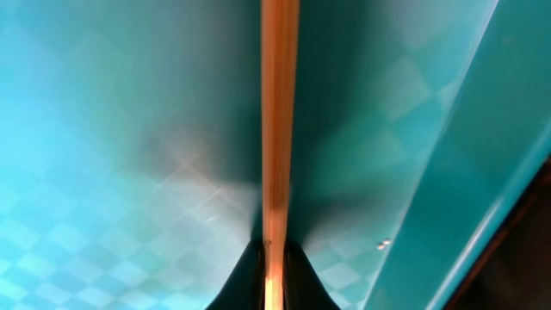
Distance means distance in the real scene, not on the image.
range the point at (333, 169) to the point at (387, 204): 22 mm.
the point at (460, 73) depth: 66 mm.
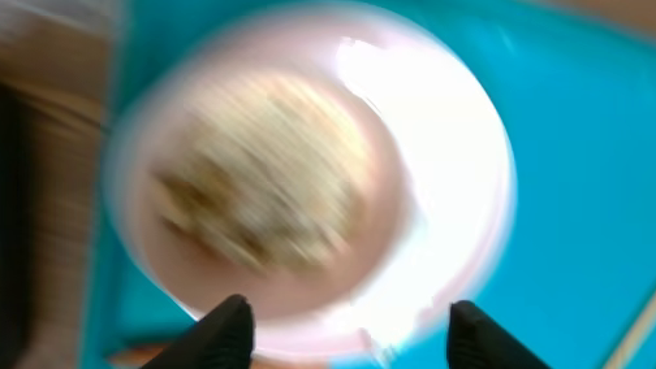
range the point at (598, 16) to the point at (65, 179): 290 mm.
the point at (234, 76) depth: 192 mm.
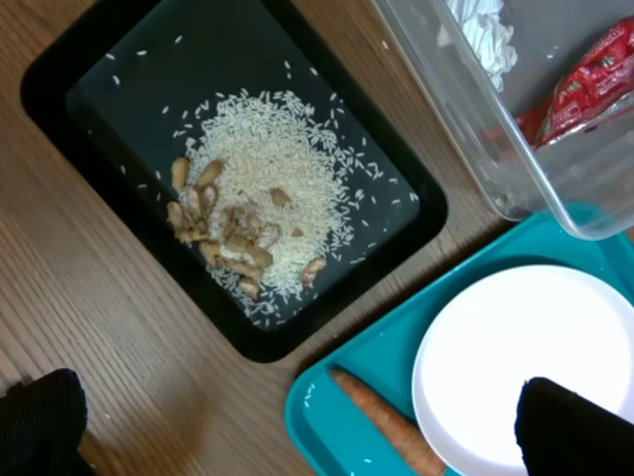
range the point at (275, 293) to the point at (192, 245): 75 mm.
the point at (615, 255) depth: 356 mm.
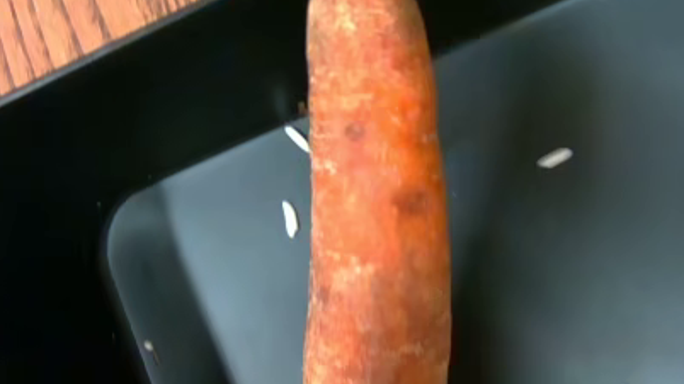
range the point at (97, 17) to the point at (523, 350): 122 mm.
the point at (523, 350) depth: 108 mm.
